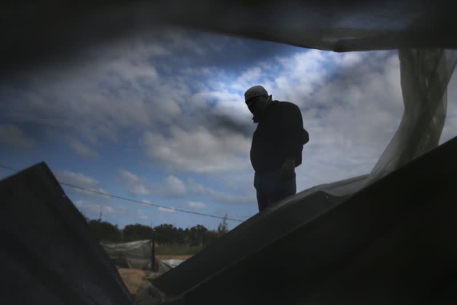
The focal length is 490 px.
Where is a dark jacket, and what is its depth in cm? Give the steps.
Pixel: (278, 137)
Endpoints: (260, 174), (293, 103)
Size in pixels = sqrt((293 - 260)^2 + (174 - 103)^2) = 78 px
Physical size ≈ 70.6 cm
Depth = focal length * physical size / size in pixels = 490 * 70.6 / 78 = 443.5 cm
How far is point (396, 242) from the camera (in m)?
2.543
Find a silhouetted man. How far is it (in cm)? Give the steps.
Pixel: (275, 145)
Endpoints: (263, 87), (276, 201)
Size in pixels = sqrt((276 - 263)^2 + (201 - 87)^2) = 115 px
Physical size ≈ 105.6 cm
Depth = focal length * physical size / size in pixels = 490 * 105.6 / 115 = 449.9 cm
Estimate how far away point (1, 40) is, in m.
2.495
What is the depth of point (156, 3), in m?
2.547
